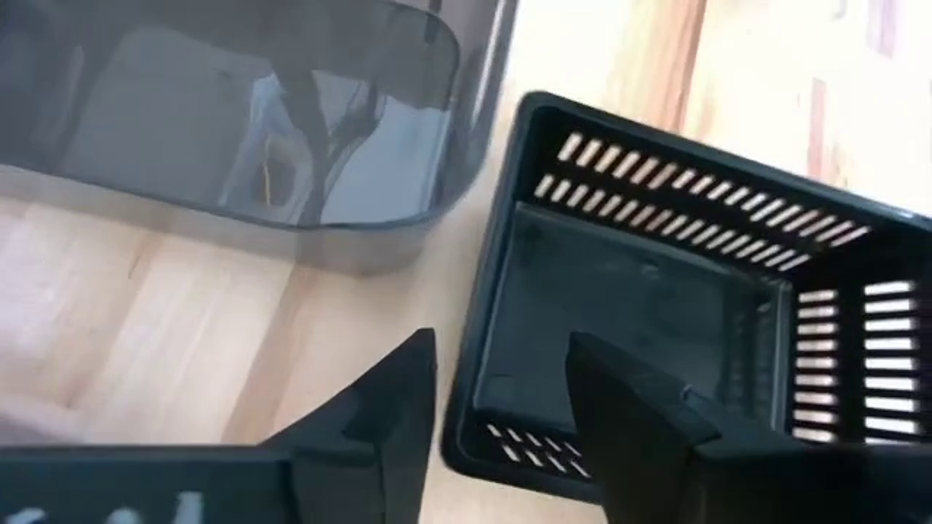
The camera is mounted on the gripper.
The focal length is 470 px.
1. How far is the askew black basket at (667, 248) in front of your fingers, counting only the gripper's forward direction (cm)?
Around 9.9 cm.
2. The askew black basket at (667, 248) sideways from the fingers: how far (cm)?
Right by 7.9 cm.
